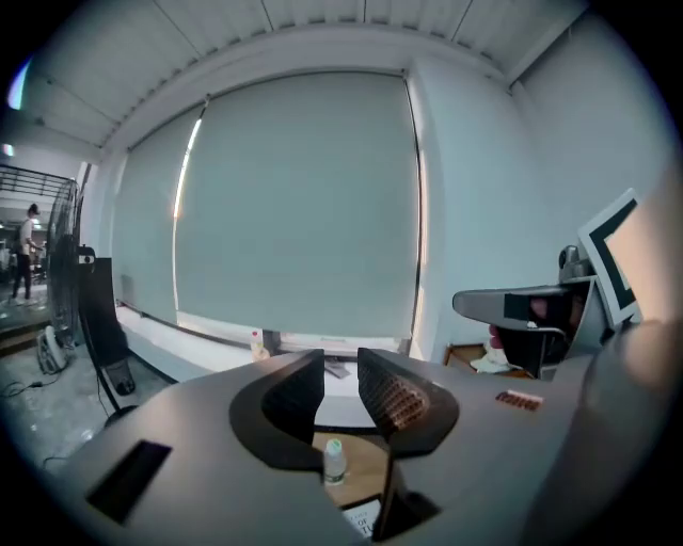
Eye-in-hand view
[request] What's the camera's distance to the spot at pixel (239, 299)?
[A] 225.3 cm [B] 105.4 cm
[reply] [B]
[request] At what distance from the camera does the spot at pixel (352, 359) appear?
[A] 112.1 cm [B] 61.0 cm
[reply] [A]
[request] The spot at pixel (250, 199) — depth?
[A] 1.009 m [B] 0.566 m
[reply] [A]
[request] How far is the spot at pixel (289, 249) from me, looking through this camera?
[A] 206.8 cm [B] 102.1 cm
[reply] [B]
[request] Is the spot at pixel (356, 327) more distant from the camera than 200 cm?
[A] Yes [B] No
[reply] [B]
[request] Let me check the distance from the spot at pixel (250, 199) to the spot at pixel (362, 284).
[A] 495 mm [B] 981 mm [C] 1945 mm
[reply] [B]
